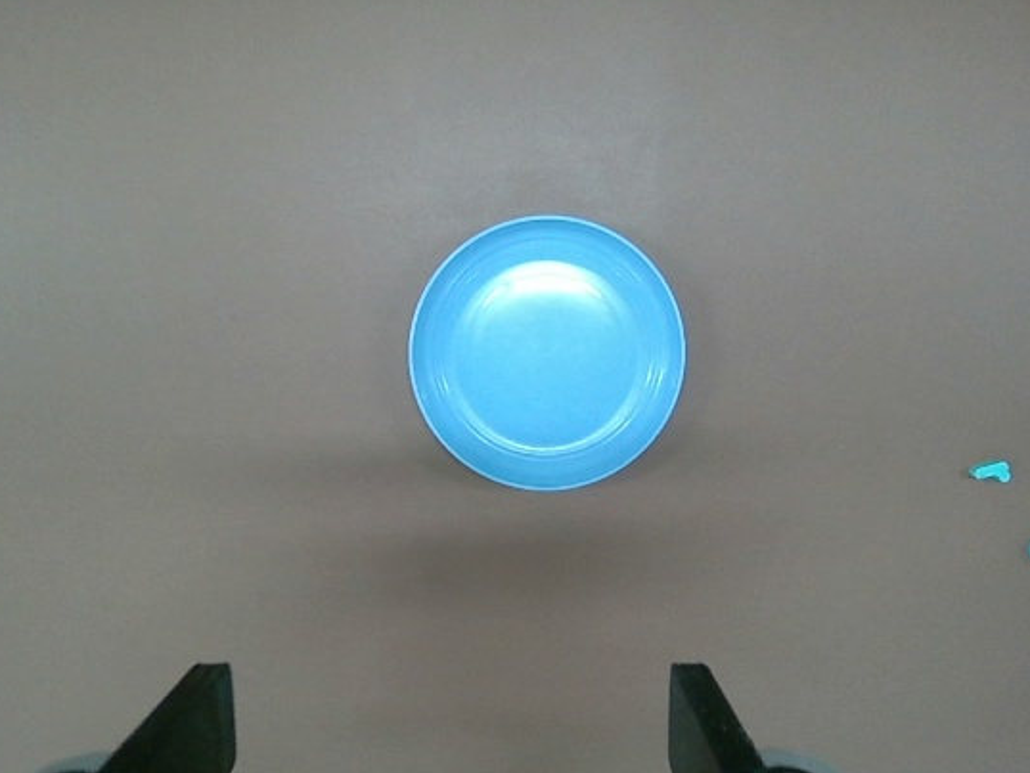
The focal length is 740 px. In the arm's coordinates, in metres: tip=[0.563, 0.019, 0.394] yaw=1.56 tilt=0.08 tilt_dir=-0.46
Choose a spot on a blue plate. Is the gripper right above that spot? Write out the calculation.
Blue plate: at (546, 337)
Spot straight below the gripper: (505, 395)
Error right in the image: about 0.031 m
Error up in the image: about 0.041 m
Image right, in the arm's axes = (cos(yaw), sin(yaw)) = (cos(1.56), sin(1.56)) = (0.011, 1.000)
Image up, in the arm's axes = (-sin(yaw), cos(yaw)) = (-1.000, 0.011)
Move = error right * image right + error up * image up = 0.031 * (0.011, 1.000) + 0.041 * (-1.000, 0.011) = (-0.041, 0.031) m
New position = tip + move = (0.563, 0.019) + (-0.041, 0.031) = (0.522, 0.050) m
Distance to move = sqrt((-0.041)^2 + 0.031^2) = 0.051 m
Lined up (within 0.02 m)? 0.051 >= 0.02, so no
